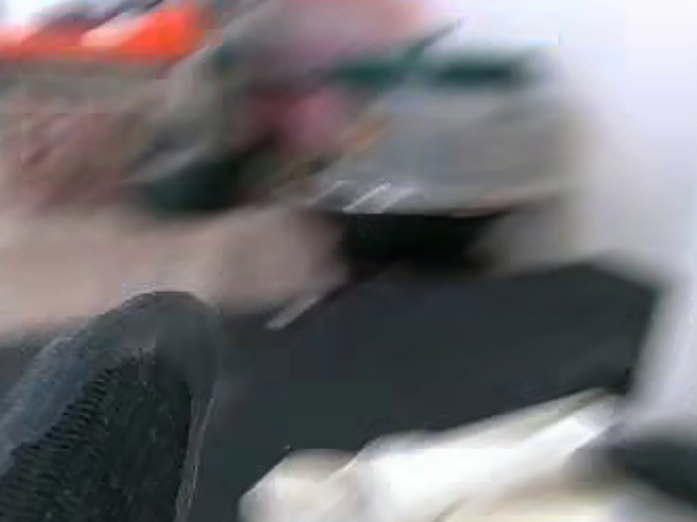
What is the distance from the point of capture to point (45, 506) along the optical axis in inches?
2.63

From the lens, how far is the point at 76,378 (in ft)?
0.252

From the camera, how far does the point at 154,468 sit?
80mm

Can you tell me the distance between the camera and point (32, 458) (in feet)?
0.225

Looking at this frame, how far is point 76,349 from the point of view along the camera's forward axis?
0.082 meters

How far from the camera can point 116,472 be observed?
0.245ft

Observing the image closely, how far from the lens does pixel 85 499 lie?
7.0cm
